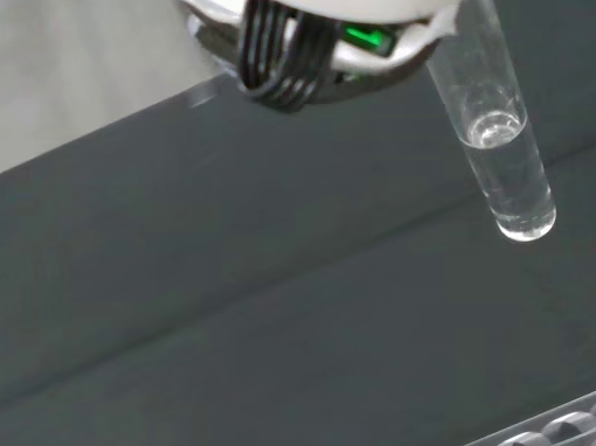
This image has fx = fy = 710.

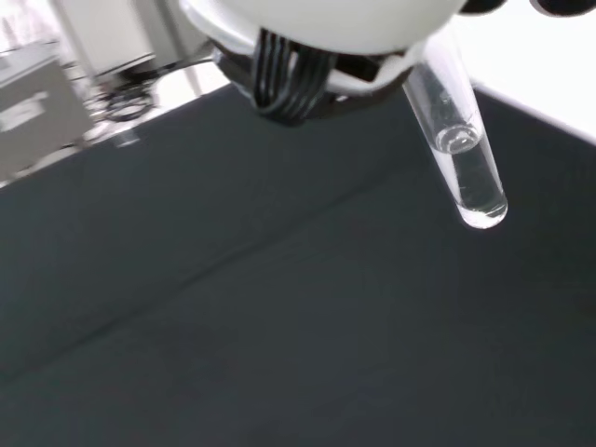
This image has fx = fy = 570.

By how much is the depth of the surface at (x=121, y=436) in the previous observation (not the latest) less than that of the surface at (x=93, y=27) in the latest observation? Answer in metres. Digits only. 1.592
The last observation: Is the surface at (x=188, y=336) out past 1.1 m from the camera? No
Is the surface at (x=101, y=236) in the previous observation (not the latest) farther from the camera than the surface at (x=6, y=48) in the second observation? No
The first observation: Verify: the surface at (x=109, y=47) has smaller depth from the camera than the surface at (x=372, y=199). No
